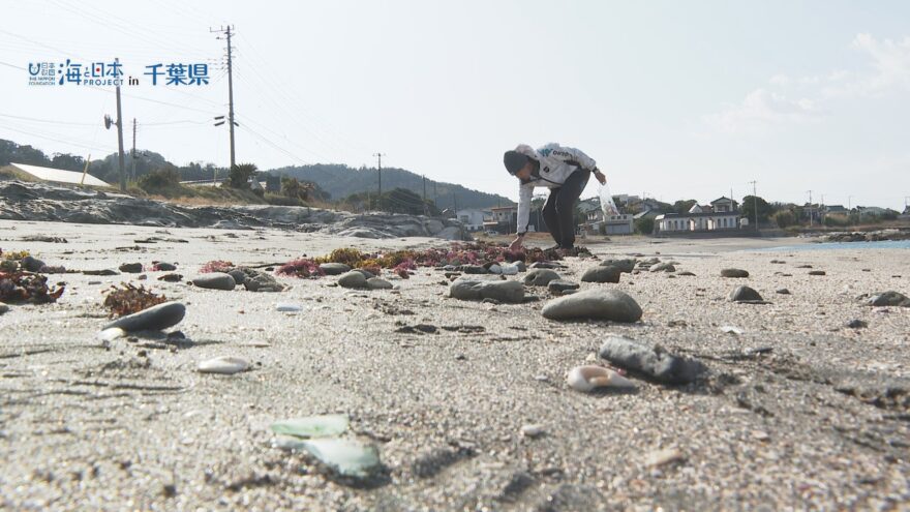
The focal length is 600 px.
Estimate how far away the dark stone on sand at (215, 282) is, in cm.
432.0
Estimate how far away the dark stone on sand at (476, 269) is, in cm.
660.5
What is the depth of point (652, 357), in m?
1.897
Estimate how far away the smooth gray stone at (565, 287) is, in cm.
450.8
